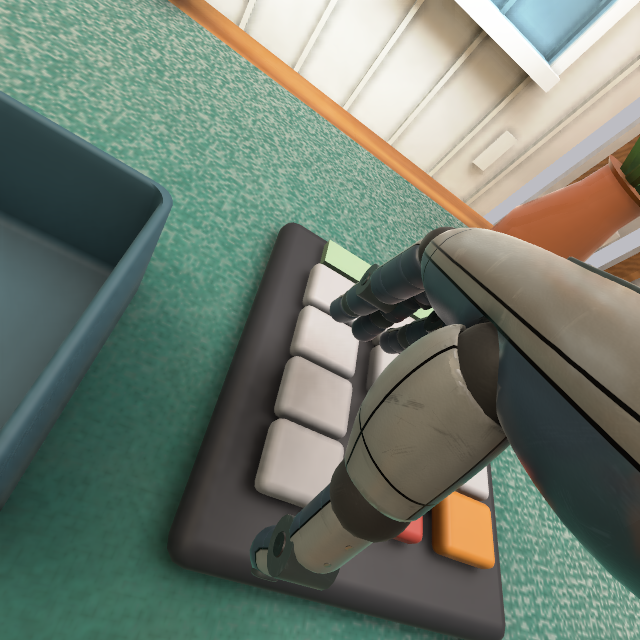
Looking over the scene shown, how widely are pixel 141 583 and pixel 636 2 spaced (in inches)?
83.57

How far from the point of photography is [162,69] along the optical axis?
13.20 inches

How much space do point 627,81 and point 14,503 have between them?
2.33 metres

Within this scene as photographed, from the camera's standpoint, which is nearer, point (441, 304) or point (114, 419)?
point (441, 304)

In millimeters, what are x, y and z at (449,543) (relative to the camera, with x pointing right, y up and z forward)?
(75, -130, 230)

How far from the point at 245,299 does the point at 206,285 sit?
2.8 cm

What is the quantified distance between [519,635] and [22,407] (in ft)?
1.08

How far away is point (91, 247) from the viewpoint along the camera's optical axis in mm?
217

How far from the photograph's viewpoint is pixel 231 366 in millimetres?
232

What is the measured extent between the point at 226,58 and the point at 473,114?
182.4 cm

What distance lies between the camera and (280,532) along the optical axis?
0.392ft

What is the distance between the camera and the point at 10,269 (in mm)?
200

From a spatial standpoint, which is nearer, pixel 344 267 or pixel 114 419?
pixel 114 419

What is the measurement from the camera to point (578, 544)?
0.35 m

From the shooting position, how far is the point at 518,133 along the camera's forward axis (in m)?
1.90

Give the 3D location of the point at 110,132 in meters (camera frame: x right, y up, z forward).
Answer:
(-0.145, 0.130, 0.275)

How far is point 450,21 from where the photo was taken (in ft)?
5.29

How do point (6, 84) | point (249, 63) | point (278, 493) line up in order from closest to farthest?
point (278, 493) < point (6, 84) < point (249, 63)

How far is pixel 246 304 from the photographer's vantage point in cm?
27.1

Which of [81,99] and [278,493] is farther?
[81,99]

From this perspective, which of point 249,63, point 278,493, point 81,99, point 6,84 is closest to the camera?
point 278,493

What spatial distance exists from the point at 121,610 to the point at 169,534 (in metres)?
0.03

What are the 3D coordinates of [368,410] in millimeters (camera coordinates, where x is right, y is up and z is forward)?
(11, -21, 92)
